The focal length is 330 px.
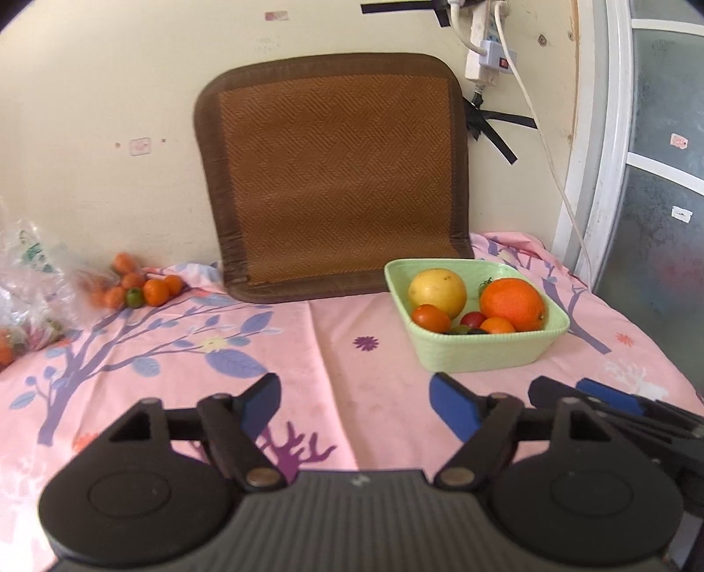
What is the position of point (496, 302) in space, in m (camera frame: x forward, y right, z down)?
(0.316, 0.139, -0.001)

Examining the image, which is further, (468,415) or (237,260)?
(237,260)

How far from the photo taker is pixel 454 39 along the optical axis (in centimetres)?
37.0

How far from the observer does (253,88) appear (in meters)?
0.347

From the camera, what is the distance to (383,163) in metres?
0.438

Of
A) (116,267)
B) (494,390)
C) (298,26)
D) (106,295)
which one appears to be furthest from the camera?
(116,267)

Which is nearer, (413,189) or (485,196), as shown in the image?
(413,189)

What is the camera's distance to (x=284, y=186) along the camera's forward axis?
0.428m

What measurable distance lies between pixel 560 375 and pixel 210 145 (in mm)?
508

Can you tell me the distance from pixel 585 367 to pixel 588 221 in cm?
39.5

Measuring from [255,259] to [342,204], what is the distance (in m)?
0.151

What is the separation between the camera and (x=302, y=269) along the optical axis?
471 mm

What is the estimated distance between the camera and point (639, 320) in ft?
1.417

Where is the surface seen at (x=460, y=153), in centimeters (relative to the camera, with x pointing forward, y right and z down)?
(45.2, 15.4, -23.0)

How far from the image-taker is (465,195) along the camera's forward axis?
19.15 inches

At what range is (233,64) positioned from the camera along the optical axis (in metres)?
0.331

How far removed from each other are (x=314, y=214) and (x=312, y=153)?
8.8 centimetres

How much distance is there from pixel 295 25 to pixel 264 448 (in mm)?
496

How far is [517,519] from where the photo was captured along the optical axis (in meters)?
0.044

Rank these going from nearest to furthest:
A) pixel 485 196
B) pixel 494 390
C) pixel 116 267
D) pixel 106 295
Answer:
pixel 494 390 < pixel 106 295 < pixel 116 267 < pixel 485 196

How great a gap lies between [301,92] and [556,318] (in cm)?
41.3

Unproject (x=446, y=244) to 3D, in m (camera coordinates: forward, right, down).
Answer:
(0.519, 0.142, -0.096)
